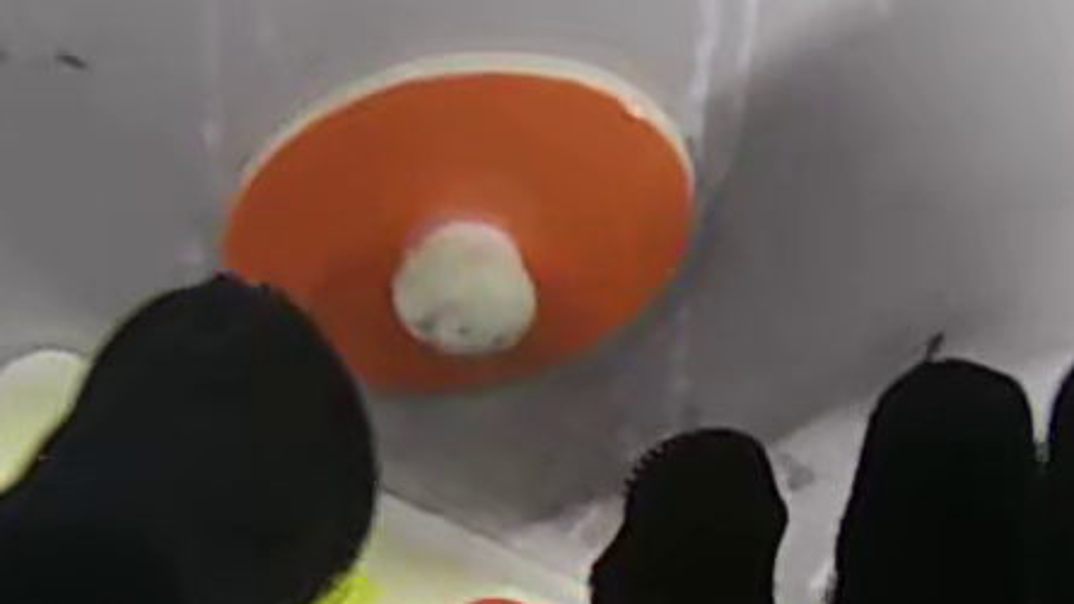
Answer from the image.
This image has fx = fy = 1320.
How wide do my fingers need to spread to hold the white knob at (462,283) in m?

0.014 meters

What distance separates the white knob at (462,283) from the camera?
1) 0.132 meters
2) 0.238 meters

1

